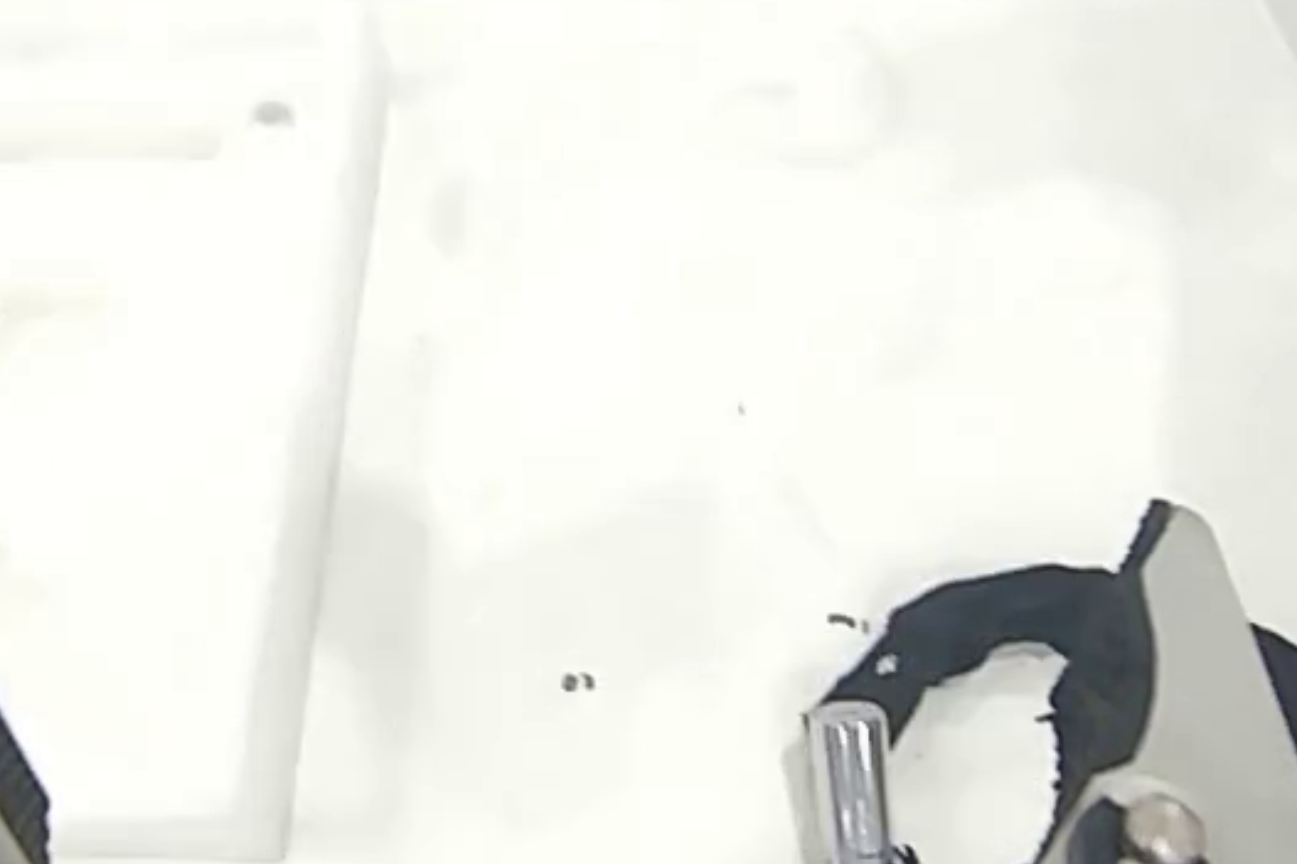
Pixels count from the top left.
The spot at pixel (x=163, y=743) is 4.2cm above the table.
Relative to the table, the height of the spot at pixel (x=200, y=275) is 3.2cm.
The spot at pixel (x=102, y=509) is 3.3cm above the table.
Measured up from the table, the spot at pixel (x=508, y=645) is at 0.0cm.
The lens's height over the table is 33.4cm.
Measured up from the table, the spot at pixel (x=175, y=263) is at 2.9cm.
